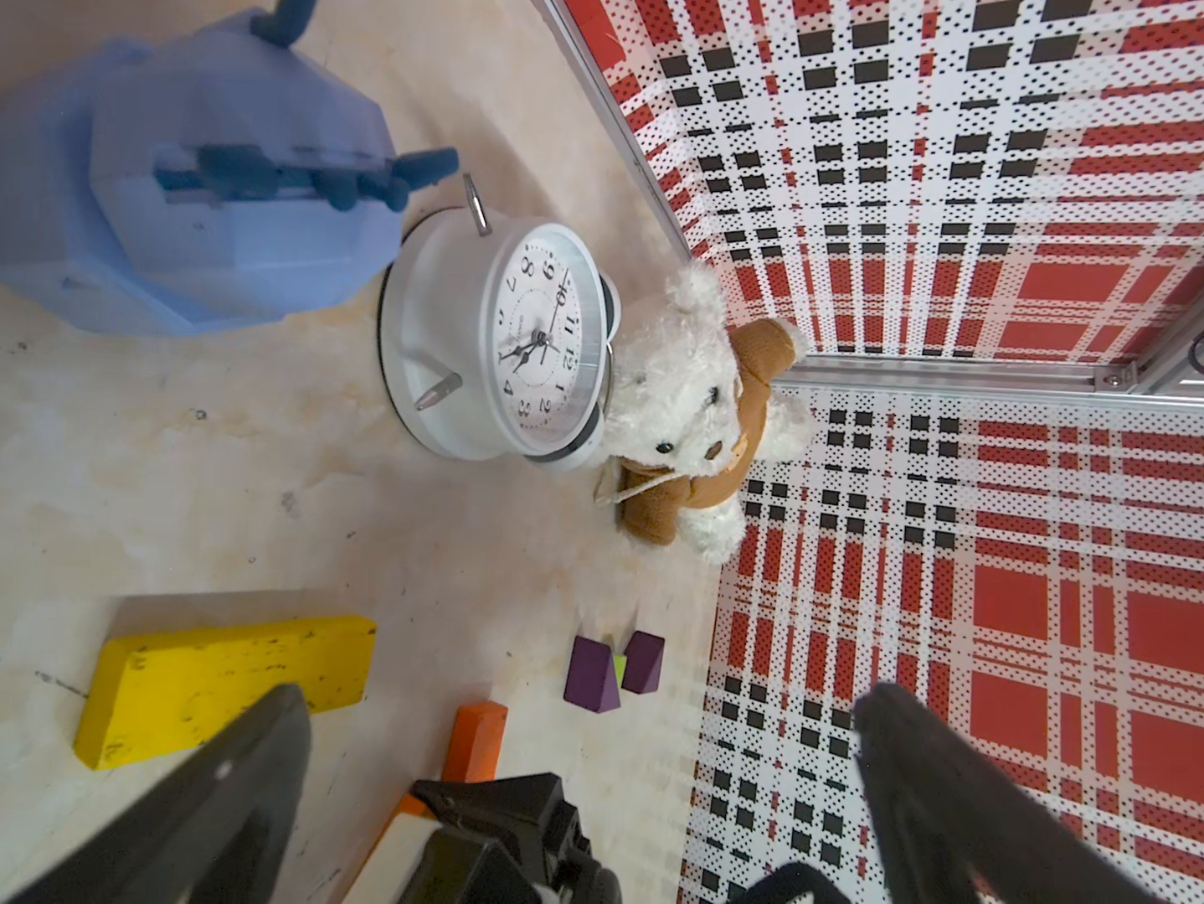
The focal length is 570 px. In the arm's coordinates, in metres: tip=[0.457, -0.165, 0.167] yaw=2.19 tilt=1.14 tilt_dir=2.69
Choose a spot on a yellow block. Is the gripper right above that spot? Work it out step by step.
Yellow block: at (178, 682)
Spot straight below the gripper: (129, 580)
Error right in the picture ≈ 0.007 m
Error up in the picture ≈ -0.028 m
Picture right, in the arm's axes = (cos(yaw), sin(yaw)) = (cos(2.19), sin(2.19)) = (-0.580, 0.814)
Picture up, in the arm's axes = (-sin(yaw), cos(yaw)) = (-0.814, -0.580)
Move = error right * picture right + error up * picture up = 0.007 * (-0.580, 0.814) + (-0.028) * (-0.814, -0.580) = (0.019, 0.022) m
New position = tip + move = (0.457, -0.165) + (0.019, 0.022) = (0.476, -0.143) m
Distance to move = sqrt(0.019^2 + 0.022^2) = 0.029 m
Lined up (within 0.02 m)? 0.029 >= 0.02, so no
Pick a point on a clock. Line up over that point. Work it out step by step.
Clock: at (497, 308)
Spot straight below the gripper: (129, 580)
Error right in the picture ≈ 0.098 m
Error up in the picture ≈ 0.081 m
Picture right, in the arm's axes = (cos(yaw), sin(yaw)) = (cos(2.19), sin(2.19)) = (-0.580, 0.814)
Picture up, in the arm's axes = (-sin(yaw), cos(yaw)) = (-0.814, -0.580)
Move = error right * picture right + error up * picture up = 0.098 * (-0.580, 0.814) + 0.081 * (-0.814, -0.580) = (-0.123, 0.033) m
New position = tip + move = (0.457, -0.165) + (-0.123, 0.033) = (0.334, -0.132) m
Distance to move = sqrt((-0.123)^2 + 0.033^2) = 0.127 m
Lined up before moving (within 0.02 m)? 0.127 >= 0.02, so no
